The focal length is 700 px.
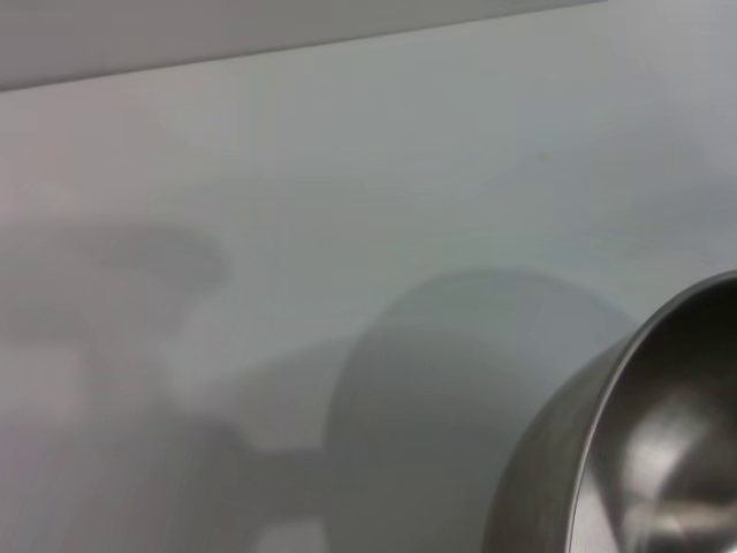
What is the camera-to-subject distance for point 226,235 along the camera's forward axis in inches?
13.80

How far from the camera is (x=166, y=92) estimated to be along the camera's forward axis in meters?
0.376

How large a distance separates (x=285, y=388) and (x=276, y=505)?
51 millimetres

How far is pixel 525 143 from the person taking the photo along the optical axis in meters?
0.423

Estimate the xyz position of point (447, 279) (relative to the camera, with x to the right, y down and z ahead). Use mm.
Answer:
(46, 0, 371)

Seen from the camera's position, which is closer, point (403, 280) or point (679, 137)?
point (403, 280)

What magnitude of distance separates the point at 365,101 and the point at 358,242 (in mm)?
93

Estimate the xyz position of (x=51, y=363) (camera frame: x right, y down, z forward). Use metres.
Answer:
(-0.134, 0.037, 0.308)

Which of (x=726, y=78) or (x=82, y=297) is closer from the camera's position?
(x=82, y=297)

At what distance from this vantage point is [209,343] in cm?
32.5

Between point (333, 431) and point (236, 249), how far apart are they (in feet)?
0.333

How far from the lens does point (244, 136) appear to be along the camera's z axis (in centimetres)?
37.7

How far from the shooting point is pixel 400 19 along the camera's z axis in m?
0.436

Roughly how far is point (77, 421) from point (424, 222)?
0.197m

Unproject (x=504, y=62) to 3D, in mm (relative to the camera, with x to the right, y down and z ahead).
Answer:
(91, -138, 448)

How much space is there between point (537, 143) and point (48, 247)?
0.910ft

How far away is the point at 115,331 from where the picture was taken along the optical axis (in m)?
0.318

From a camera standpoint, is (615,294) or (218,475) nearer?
(218,475)

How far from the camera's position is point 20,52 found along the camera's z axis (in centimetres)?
35.0

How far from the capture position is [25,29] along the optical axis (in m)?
0.339

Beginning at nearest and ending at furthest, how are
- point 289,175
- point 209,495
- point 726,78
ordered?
1. point 209,495
2. point 289,175
3. point 726,78

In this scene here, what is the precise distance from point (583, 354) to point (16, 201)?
29.2cm

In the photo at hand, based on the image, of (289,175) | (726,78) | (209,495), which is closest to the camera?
(209,495)
